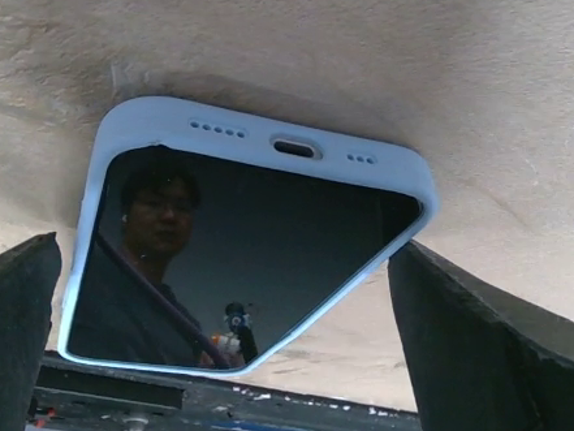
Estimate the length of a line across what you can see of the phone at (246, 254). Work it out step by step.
Real span ≈ 7.4 cm
Edge pixels: (78, 220), (364, 278)
Span in the image = √((364 - 78)² + (278 - 220)²) = 292 px
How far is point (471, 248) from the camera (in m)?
0.159
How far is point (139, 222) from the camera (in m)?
0.125
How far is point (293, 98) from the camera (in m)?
0.111
